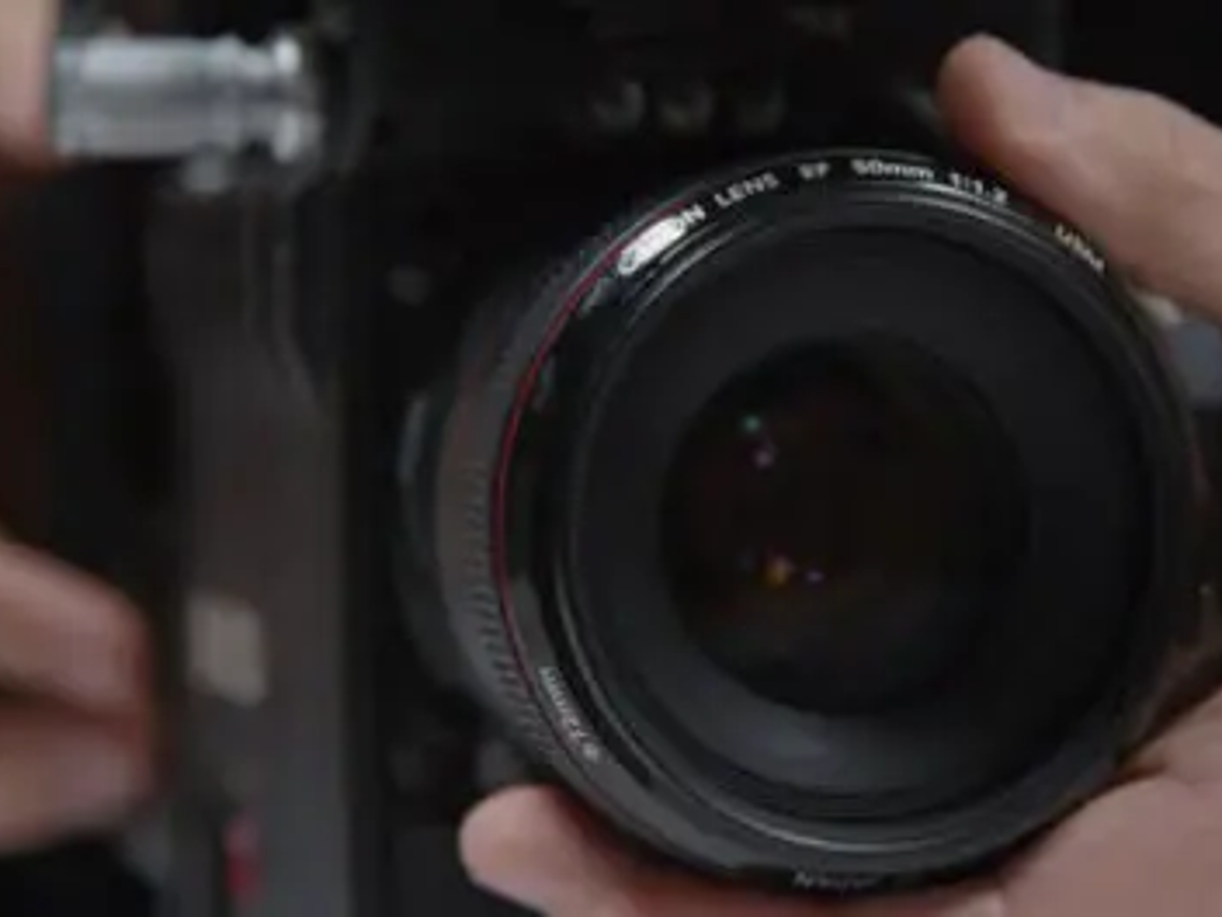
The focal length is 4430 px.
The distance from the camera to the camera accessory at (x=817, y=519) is 20 inches.
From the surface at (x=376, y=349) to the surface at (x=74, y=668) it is 3 inches.
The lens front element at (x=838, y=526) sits 20 inches from the camera.
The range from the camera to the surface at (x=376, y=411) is 21 inches.
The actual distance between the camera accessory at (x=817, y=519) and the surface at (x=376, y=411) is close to 2 inches.
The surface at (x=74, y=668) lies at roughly 23 inches from the camera.
